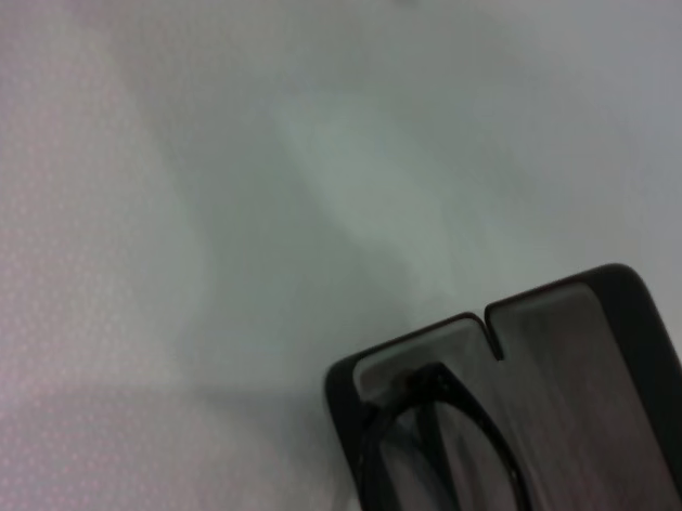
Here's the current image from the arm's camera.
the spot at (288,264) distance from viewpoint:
204 millimeters
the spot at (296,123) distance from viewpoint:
224 millimeters
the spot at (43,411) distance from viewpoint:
152 millimeters
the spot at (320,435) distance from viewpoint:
191 millimeters
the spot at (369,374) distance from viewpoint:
191 millimeters
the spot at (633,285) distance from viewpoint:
168 millimeters
